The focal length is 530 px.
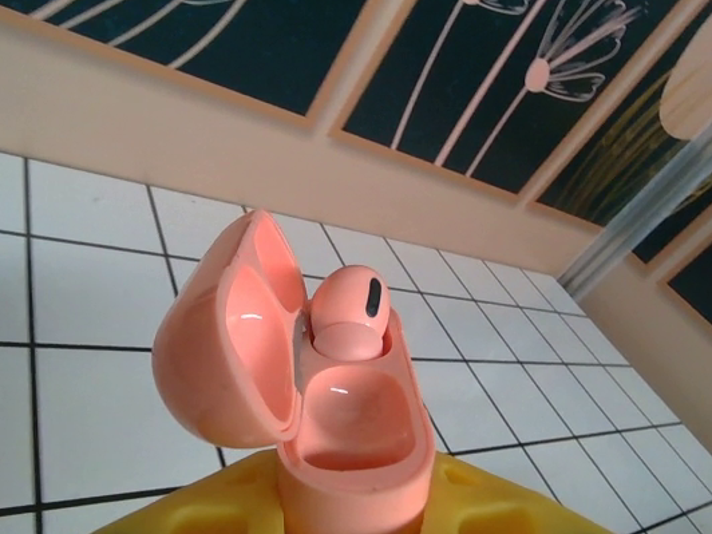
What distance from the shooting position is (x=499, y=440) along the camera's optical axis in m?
0.477

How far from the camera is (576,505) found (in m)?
0.465

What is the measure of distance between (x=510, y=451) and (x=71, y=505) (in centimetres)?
36.2

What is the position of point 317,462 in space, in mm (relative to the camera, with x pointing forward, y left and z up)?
(72, 5, -27)

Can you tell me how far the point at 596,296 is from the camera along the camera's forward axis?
0.925m

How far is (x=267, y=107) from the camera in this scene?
487 mm

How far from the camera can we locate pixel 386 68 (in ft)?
1.680

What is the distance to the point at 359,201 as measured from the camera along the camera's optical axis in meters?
0.615

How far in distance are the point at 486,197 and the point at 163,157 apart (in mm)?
415

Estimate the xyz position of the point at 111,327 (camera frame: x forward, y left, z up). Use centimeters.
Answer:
(34.1, 16.2, -4.0)

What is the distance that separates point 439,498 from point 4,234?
14.97 inches

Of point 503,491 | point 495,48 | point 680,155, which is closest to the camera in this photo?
point 503,491

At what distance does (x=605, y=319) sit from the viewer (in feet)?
2.973

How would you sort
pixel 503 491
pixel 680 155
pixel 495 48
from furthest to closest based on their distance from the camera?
pixel 680 155
pixel 495 48
pixel 503 491

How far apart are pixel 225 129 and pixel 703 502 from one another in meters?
0.654

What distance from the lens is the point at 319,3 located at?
0.443 meters

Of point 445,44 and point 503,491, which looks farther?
point 445,44

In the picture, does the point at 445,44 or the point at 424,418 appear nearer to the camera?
the point at 424,418

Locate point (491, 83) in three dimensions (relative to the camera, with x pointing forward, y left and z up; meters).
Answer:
(0.578, -0.144, 0.195)

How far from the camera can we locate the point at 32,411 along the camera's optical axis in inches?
10.67

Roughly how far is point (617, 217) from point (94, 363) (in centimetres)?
83.0

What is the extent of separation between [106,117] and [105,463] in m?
0.288
